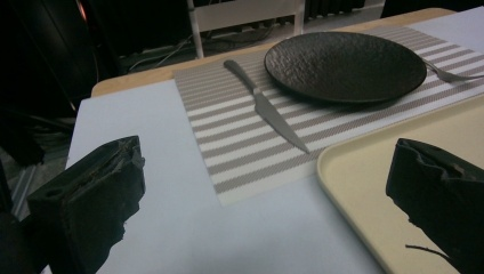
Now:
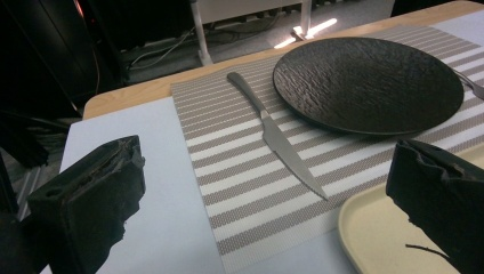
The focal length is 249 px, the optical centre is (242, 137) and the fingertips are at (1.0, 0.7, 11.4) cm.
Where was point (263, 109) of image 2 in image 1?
[256, 87]
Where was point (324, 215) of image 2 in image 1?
[306, 164]
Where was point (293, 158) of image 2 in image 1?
[281, 123]
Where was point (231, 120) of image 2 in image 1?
[227, 96]
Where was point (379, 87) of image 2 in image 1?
[357, 70]
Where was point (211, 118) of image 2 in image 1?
[210, 95]
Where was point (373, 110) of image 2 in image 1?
[352, 87]
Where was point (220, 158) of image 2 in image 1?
[218, 124]
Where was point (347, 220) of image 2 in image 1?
[325, 166]
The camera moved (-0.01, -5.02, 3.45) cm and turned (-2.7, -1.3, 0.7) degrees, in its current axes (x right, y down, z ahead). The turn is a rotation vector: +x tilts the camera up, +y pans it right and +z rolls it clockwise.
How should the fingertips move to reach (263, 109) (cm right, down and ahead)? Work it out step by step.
Same point in image 1: (256, 87)
Lens distortion: small
With the camera's turn undone = (256, 87) rotated by (2.7, 1.3, -0.7) degrees = (261, 74)
Shift in y = 74 − 109 = -35 px
Pixels from centre = 74 − 137 = -63 px
Depth = (focal length × move down − pixels from centre × move ahead) ÷ shift = (249 × (-5.02) − (-63) × 3.45) ÷ (-35) = (-1249.98 − (-217.35)) ÷ (-35) = -1032.63 ÷ (-35) = 29.5 cm
Right of the camera = (x − centre x) × depth ÷ focal length = (263 − 242) × 29.5 ÷ 249 = 2.5 cm
Down from the camera = (y − centre y) × depth ÷ focal length = (109 − 137) × 29.5 ÷ 249 = -3.3 cm
Offset = (right, down, depth) − fingertips = (2.5, -3.3, 29.5) − (1.0, 0.7, 11.4) = (1.5, -4.0, 18.1) cm
Between the fingers? no
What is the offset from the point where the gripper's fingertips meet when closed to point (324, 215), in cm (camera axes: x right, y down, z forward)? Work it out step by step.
Same point in image 1: (306, 164)
Lens distortion: small
With the camera's turn undone = (306, 164) rotated by (2.7, 1.3, -0.7) degrees = (312, 151)
Shift in y = 151 − 215 = -64 px
Pixels from centre = 151 − 137 = 14 px
Depth = (focal length × move down − pixels from centre × move ahead) ÷ shift = (249 × (-5.02) − 14 × 3.45) ÷ (-64) = (-1249.98 − 48.3) ÷ (-64) = -1298.28 ÷ (-64) = 20.3 cm
Right of the camera = (x − centre x) × depth ÷ focal length = (324 − 242) × 20.3 ÷ 249 = 6.7 cm
Down from the camera = (y − centre y) × depth ÷ focal length = (215 − 137) × 20.3 ÷ 249 = 6.4 cm
Offset = (right, down, depth) − fingertips = (6.7, 6.4, 20.3) − (1.0, 0.7, 11.4) = (5.7, 5.7, 8.9) cm
Between the fingers? no
